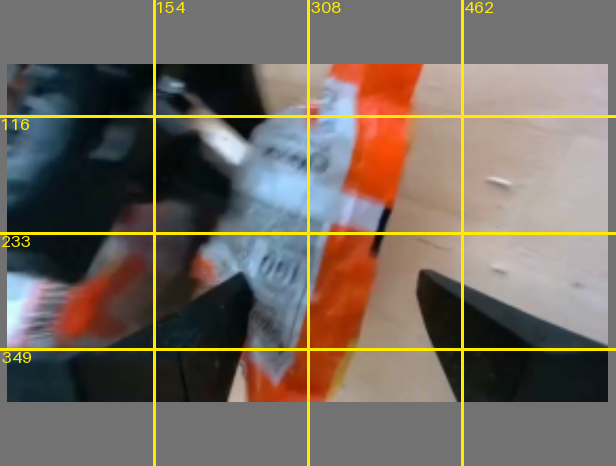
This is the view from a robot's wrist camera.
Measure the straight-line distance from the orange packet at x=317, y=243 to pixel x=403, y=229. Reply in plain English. Approximately 2.8 inches.
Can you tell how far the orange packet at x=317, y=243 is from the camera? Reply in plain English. It's about 3.3 inches away.
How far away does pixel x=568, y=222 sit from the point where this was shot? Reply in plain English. I'd estimate 4.2 inches.
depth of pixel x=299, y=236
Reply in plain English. I'd say 3.4 inches.
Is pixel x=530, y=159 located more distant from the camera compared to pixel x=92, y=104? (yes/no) Yes.
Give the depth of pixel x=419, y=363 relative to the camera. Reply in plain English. Maybe 4.7 inches.
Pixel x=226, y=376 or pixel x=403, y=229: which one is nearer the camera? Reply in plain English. Pretty sure it's pixel x=226, y=376.
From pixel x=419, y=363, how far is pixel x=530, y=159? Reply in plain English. My estimate is 3.6 inches.
